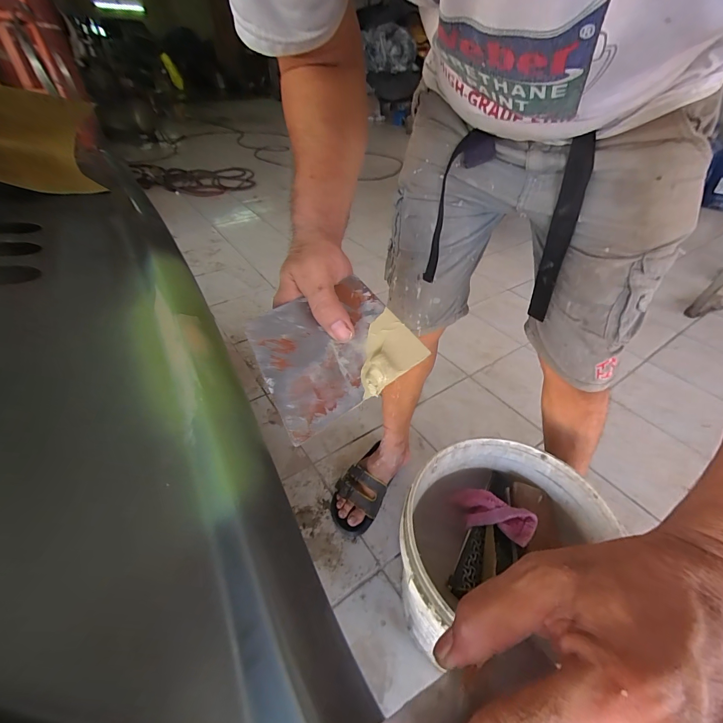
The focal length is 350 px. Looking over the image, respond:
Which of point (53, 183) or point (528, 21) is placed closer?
point (528, 21)

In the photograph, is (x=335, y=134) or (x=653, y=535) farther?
(x=335, y=134)

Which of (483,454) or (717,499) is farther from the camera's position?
(483,454)

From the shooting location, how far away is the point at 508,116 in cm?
36.0

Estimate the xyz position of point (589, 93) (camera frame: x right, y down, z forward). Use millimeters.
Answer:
(176, -208, 270)

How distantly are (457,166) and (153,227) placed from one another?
42.3 cm

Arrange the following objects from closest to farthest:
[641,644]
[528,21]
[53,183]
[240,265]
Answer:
[641,644]
[528,21]
[53,183]
[240,265]

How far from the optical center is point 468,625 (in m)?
0.161

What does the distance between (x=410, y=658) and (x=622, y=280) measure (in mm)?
708

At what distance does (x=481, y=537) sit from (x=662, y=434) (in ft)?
2.731

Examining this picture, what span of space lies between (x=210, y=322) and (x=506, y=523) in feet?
1.676

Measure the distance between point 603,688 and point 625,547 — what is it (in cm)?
6.4

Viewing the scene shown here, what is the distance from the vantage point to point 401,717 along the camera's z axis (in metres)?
0.153

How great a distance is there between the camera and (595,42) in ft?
0.713

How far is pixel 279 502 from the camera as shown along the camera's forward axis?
0.774 ft

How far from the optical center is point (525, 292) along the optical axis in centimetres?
153.0

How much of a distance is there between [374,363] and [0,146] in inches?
26.67

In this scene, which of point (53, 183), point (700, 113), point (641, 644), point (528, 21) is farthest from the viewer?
point (53, 183)

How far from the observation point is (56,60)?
1.756m

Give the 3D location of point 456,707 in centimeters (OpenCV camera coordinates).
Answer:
(4.2, 15.3, 15.4)

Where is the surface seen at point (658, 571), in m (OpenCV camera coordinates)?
(0.123, 0.088, 0.145)

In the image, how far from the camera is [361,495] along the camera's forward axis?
31.34 inches

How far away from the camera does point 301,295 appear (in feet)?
0.941
